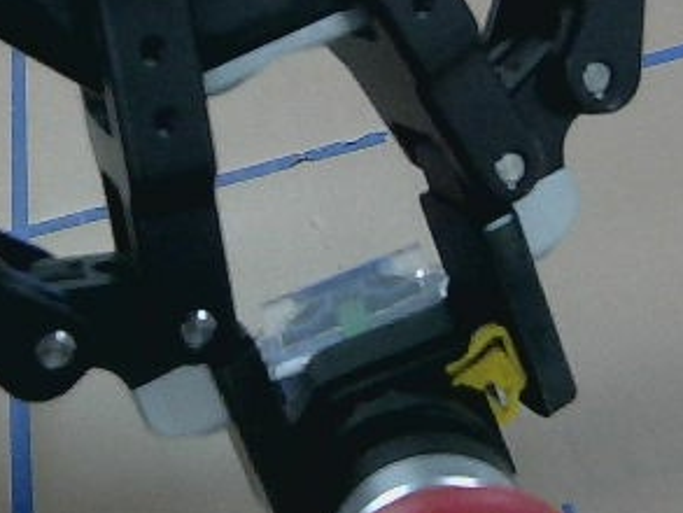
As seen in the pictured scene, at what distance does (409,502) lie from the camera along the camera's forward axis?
0.155 meters

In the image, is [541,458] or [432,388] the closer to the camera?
[432,388]

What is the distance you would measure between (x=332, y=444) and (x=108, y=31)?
0.077 meters

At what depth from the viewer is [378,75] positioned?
176 mm

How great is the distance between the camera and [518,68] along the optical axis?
18.6 cm

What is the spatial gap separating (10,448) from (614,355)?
0.947ft

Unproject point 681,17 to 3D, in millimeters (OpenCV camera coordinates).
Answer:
(202, -142, 638)

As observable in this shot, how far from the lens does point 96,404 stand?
53.0 centimetres

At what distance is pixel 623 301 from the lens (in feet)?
1.716

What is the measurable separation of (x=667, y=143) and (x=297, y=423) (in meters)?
0.447

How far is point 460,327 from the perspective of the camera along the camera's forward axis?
0.186 meters

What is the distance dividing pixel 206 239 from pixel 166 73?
0.088 feet

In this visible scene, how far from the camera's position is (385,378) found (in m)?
0.183

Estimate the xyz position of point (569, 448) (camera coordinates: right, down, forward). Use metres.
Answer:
(0.099, 0.083, 0.481)

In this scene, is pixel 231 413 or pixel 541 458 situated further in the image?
pixel 541 458

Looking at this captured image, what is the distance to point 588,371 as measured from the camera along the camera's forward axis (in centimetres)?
50.3

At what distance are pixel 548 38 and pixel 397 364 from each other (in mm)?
61

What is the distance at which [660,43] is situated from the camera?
627 millimetres

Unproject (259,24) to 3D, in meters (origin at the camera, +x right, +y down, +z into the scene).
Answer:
(-0.012, -0.035, 0.160)

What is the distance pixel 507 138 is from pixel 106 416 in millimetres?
391
